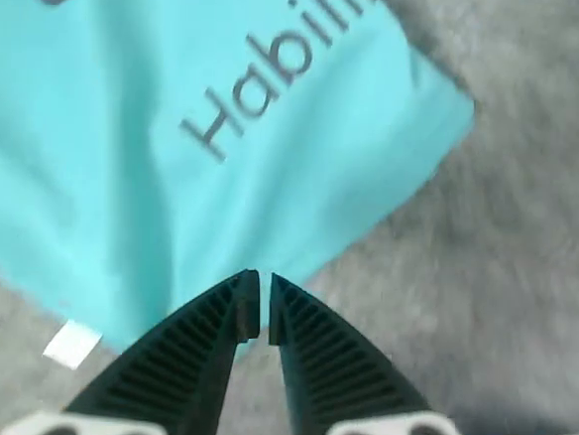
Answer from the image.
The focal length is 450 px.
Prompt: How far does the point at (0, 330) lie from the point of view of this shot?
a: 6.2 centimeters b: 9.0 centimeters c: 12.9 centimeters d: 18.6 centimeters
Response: d

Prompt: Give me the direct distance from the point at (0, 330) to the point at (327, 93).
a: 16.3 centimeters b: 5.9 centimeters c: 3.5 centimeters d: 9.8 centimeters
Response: a

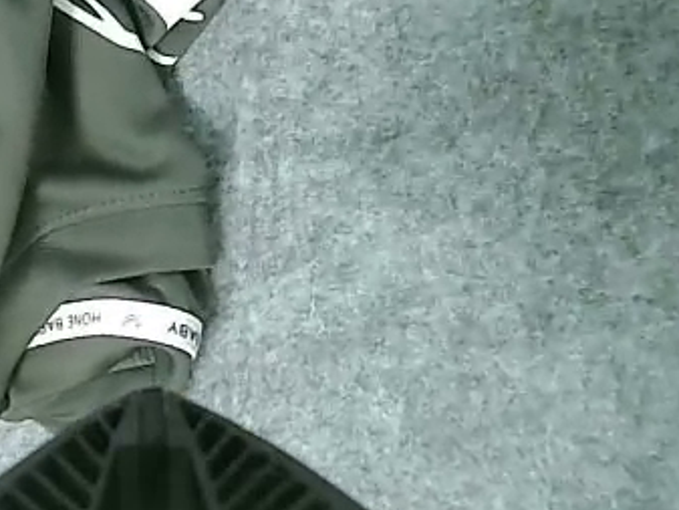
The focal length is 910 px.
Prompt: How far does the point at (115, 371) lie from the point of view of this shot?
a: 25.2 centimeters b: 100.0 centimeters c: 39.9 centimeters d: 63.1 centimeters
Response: a

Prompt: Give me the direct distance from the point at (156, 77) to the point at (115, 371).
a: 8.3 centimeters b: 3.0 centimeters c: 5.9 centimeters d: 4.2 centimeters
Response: a

